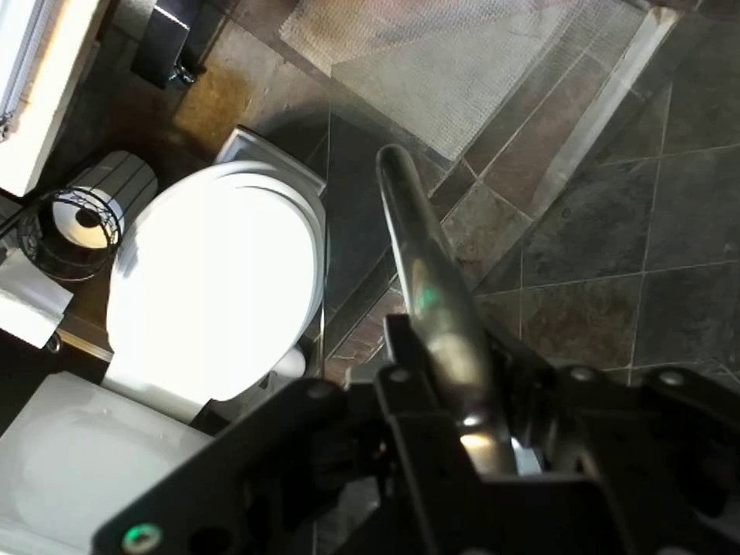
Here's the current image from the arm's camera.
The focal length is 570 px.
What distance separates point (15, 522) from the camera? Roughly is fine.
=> 80 cm
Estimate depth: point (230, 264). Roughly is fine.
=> 98 cm
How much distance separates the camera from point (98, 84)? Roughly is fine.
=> 116 cm
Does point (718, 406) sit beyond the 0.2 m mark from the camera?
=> nope
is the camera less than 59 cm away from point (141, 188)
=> nope
